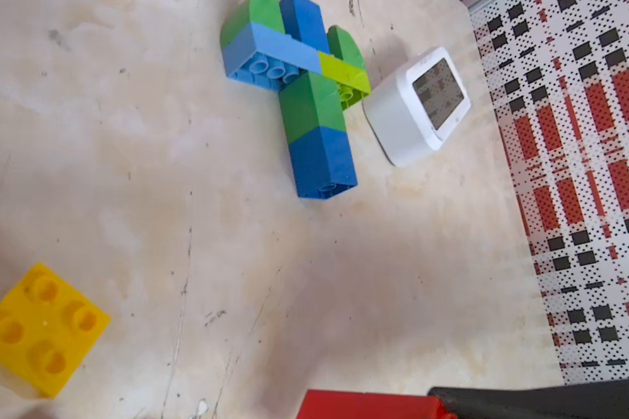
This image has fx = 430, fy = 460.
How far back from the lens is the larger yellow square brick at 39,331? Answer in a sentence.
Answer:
The z-distance from the camera to the larger yellow square brick at 39,331 is 140 millimeters.
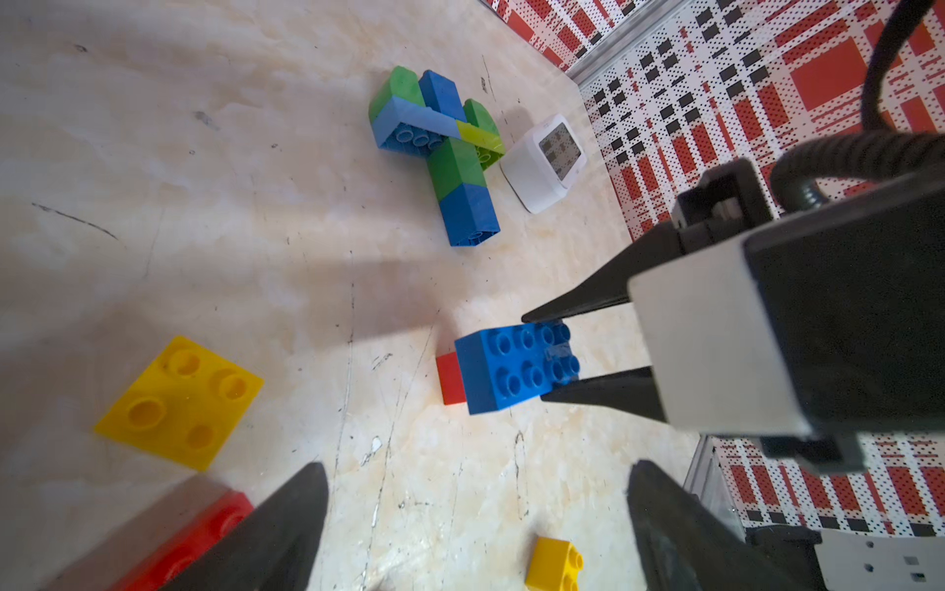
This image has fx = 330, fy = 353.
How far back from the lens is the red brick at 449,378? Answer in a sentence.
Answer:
The z-distance from the camera to the red brick at 449,378 is 228 millimeters.
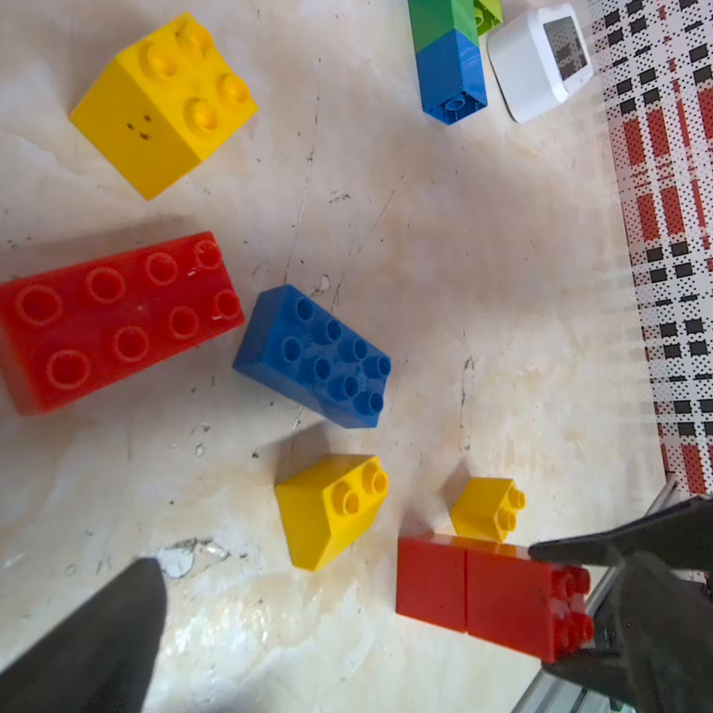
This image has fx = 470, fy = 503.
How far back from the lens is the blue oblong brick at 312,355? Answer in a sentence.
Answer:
The z-distance from the camera to the blue oblong brick at 312,355 is 183 millimeters.
